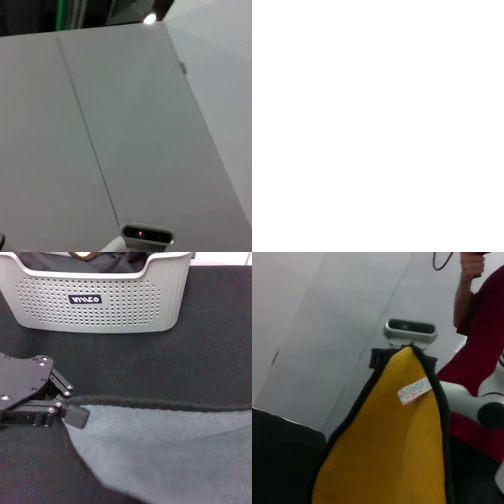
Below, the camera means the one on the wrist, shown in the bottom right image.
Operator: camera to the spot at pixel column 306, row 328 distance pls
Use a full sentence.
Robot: The range from the camera to the spot at pixel column 306, row 328 is 116.3 centimetres.
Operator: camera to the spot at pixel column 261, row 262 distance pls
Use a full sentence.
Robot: The range from the camera to the spot at pixel column 261, row 262 is 73.7 centimetres.
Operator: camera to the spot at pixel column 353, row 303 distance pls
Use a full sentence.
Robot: The range from the camera to the spot at pixel column 353, row 303 is 120.7 centimetres.
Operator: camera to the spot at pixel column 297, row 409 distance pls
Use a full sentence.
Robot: The range from the camera to the spot at pixel column 297, row 409 is 126.5 centimetres.
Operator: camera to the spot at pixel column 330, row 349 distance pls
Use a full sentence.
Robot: The range from the camera to the spot at pixel column 330, row 349 is 123.4 centimetres.
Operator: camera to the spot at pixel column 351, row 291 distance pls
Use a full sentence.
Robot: The range from the camera to the spot at pixel column 351, row 291 is 119.0 centimetres.
